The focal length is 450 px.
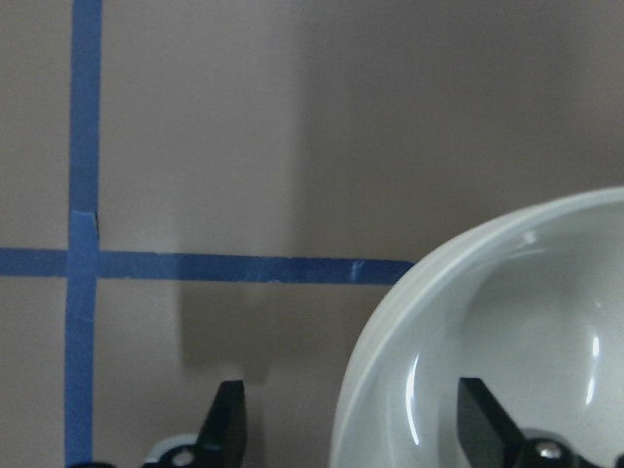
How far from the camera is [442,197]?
178mm

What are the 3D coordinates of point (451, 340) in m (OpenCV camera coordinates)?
(0.055, 0.042, 0.180)

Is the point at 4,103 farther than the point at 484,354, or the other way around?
the point at 484,354

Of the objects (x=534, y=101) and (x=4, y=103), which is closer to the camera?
(x=4, y=103)

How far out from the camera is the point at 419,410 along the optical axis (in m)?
0.180

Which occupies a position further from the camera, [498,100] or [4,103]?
[498,100]

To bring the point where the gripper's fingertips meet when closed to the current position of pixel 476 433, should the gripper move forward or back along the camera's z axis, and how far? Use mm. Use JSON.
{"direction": "back", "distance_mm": 29}

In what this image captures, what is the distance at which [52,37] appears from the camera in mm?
152

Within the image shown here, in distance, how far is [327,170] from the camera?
170 mm

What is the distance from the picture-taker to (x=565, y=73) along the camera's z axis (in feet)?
0.587

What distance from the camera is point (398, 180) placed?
0.572 feet

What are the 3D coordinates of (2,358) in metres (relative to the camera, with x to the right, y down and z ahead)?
(-0.112, 0.044, 0.162)

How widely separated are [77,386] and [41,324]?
0.027 meters

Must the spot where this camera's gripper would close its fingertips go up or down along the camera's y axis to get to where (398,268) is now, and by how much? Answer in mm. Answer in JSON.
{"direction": "up", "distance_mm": 44}

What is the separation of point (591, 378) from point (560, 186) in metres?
0.079

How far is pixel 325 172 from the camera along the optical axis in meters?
0.170

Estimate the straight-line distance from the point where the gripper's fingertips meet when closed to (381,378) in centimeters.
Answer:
1.9

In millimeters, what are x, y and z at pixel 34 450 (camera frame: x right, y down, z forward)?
(-104, 80, 167)

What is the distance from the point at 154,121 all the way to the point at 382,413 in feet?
0.453

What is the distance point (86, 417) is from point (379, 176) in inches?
5.61

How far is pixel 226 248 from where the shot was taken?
168 millimetres

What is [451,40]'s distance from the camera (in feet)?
0.563

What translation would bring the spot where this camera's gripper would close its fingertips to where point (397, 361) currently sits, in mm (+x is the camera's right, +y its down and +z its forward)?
(20, -9, 15)

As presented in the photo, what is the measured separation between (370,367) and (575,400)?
87 millimetres

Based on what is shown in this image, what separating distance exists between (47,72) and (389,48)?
0.395ft
